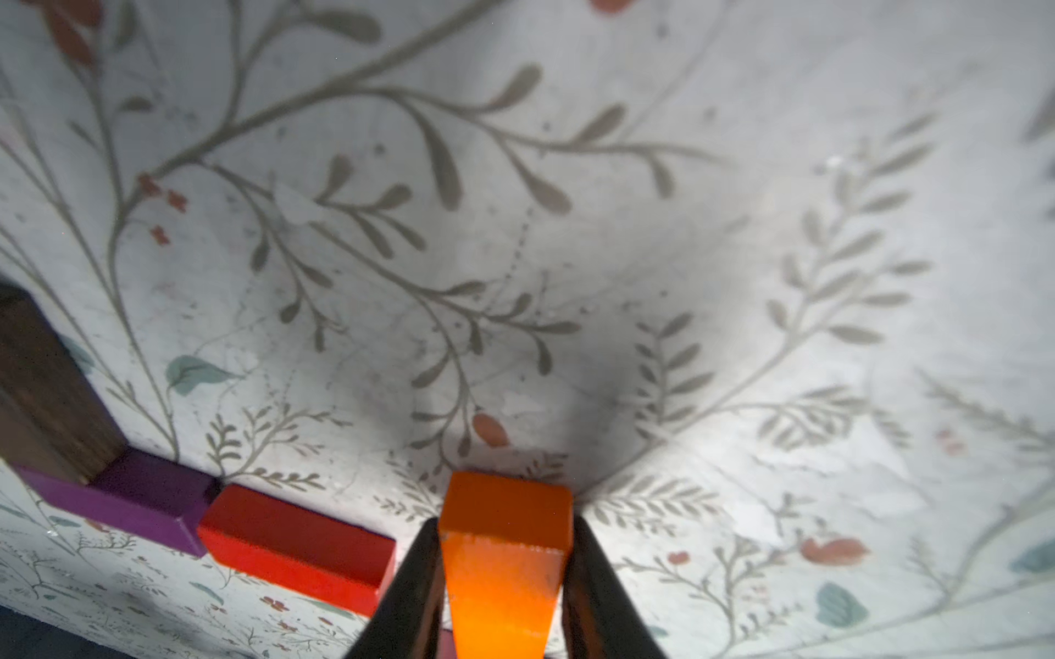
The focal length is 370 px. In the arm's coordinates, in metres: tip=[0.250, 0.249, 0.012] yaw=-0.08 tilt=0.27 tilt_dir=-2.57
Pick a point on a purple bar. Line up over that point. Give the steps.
Purple bar: at (148, 497)
Spot straight below the gripper: (514, 533)
Offset right in the image ≈ -0.117 m
Offset up in the image ≈ -0.014 m (as if seen from straight overhead; perspective puts the point's pixel above the landing spot)
Image right, in the arm's axes = (cos(yaw), sin(yaw)) = (cos(-0.08), sin(-0.08)) = (0.997, -0.080)
Image up, in the arm's axes = (-sin(yaw), cos(yaw)) = (0.080, 0.997)
Move = offset right × image right + offset up × image up = -0.117 × (0.997, -0.080) + (-0.014) × (0.080, 0.997) = (-0.118, -0.005) m
Target = tip + move = (0.250, 0.249) + (-0.118, -0.005) = (0.132, 0.244) m
Distance to move = √((-0.118)² + (-0.005)²) = 0.118 m
Lined up already (within 0.02 m)? 0.118 ≥ 0.02, so no
